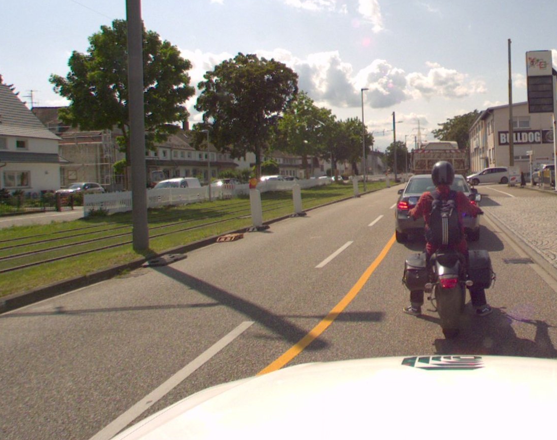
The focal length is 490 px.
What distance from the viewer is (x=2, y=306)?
7.89 metres

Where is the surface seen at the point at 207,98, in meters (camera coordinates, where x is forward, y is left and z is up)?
(42.55, 5.20, 9.72)

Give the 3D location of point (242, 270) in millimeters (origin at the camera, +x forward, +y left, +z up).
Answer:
(8844, 475, -814)

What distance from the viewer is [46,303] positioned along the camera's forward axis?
8095 millimetres

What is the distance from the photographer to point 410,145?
20.9m

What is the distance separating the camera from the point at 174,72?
2768 centimetres

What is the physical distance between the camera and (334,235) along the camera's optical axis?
12.4 meters

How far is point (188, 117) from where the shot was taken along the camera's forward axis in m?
31.2

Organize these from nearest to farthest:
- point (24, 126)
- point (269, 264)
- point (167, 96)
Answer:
point (269, 264) < point (167, 96) < point (24, 126)

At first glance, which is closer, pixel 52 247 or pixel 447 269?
pixel 447 269

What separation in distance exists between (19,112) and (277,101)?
22.1 m

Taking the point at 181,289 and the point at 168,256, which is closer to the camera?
the point at 181,289

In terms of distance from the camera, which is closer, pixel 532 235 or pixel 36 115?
pixel 532 235

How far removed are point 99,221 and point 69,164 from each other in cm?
3634

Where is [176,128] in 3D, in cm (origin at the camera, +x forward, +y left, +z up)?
(3023, 524, 514)

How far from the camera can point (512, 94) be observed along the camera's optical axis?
32.6 meters

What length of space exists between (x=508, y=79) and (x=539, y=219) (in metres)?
24.4

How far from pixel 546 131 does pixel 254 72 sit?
91.9ft

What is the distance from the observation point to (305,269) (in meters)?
8.18

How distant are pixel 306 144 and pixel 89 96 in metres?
33.2

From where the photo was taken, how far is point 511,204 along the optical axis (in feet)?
60.1

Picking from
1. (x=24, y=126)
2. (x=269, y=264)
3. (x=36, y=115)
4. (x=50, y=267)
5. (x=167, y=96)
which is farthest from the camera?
(x=36, y=115)

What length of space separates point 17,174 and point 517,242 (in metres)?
45.7
